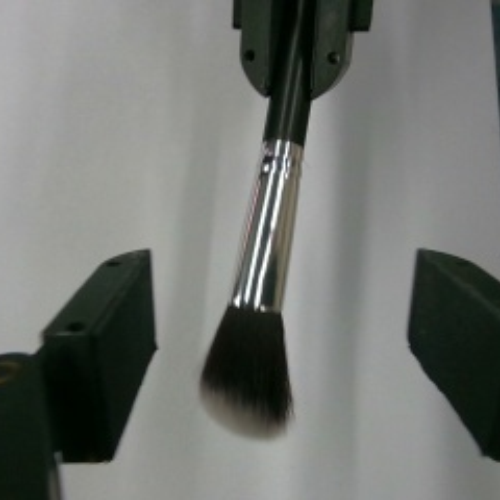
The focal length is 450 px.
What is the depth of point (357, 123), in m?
0.213
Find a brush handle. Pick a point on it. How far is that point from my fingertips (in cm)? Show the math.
Where the fingertips would meet: at (286, 280), depth ≈ 11.4 cm
Brush handle: at (265, 255), depth ≈ 12.5 cm
Ahead = object depth - fingertip depth = 12.5 - 11.4 = 1.1 cm
Right of the fingertips ≈ -0.5 cm
Down from the fingertips ≈ -0.6 cm
Distance = sqrt(ahead^2 + right^2 + down^2) = sqrt(1.1^2 + (-0.5)^2 + (-0.6)^2) = 1.3 cm
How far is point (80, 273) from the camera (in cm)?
21.6
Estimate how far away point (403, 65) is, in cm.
21.6
